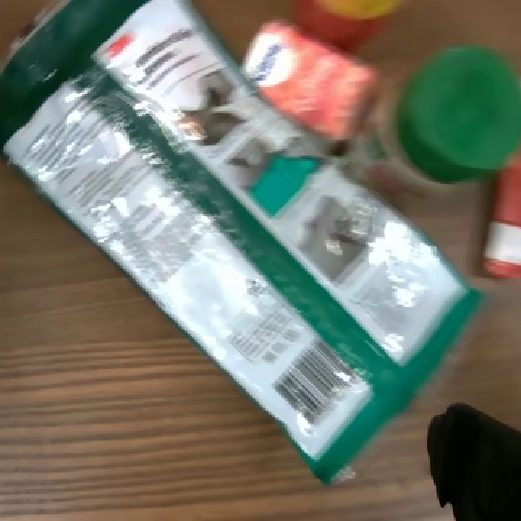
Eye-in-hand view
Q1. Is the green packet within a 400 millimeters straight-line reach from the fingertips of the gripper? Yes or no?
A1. yes

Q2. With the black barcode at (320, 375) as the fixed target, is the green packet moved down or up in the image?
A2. down

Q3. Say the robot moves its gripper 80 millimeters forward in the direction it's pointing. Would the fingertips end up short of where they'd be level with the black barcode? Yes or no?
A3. yes

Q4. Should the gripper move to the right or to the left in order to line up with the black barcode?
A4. right

